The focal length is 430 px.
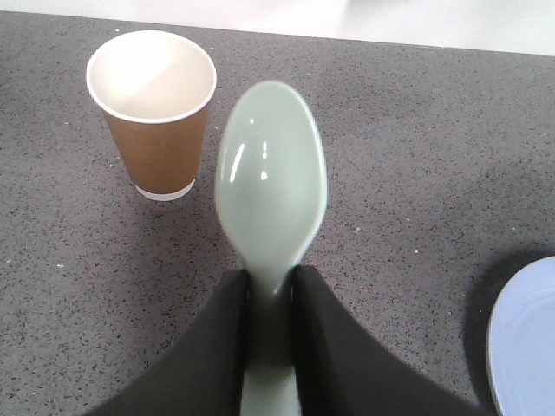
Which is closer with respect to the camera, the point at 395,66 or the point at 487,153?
the point at 487,153

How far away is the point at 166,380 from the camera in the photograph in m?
0.07

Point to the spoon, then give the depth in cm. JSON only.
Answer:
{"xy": [270, 172], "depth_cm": 12.4}

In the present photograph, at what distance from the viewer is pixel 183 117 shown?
0.945 feet

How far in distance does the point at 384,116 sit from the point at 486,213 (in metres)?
0.15

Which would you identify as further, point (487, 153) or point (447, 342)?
point (487, 153)

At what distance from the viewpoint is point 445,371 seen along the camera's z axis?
1.153ft

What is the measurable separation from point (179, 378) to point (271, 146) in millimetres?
73

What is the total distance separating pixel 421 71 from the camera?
0.54 metres

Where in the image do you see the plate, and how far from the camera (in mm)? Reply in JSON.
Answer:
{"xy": [528, 338], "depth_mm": 365}

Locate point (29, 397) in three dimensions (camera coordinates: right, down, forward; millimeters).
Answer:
(-165, 147, 304)

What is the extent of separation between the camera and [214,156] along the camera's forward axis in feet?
1.43

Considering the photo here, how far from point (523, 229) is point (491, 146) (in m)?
0.11

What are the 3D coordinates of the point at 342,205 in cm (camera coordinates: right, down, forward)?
(7.8, 1.6, 42.4)

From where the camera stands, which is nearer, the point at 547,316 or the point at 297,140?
the point at 297,140

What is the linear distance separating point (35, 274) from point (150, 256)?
8.9 cm

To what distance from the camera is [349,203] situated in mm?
426

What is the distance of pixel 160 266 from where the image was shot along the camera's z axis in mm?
366

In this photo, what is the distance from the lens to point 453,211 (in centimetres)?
43.7

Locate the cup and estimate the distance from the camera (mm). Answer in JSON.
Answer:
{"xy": [154, 121], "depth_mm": 282}
